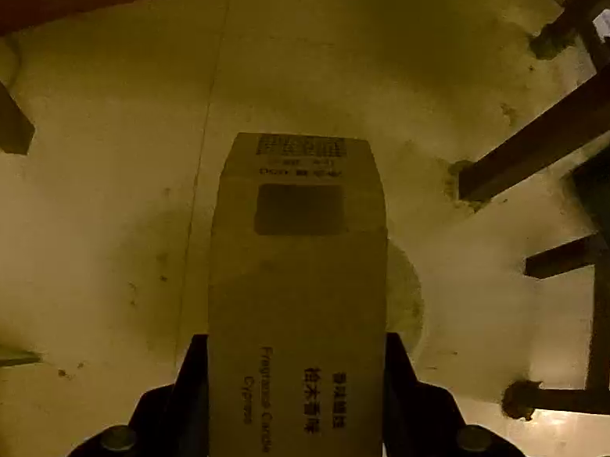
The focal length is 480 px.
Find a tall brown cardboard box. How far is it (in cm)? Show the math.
Pixel: (298, 240)
Opposite edges: (209, 341), (384, 344)
Span in pixels = sqrt((384 - 209)**2 + (344 - 341)**2) = 175 px
True span ~ 3.6 cm
Depth = focal length * true span / span in pixels = 480 * 3.6 / 175 = 9.9 cm
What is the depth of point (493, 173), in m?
0.594
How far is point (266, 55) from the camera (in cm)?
63.6
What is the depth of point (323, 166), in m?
0.110
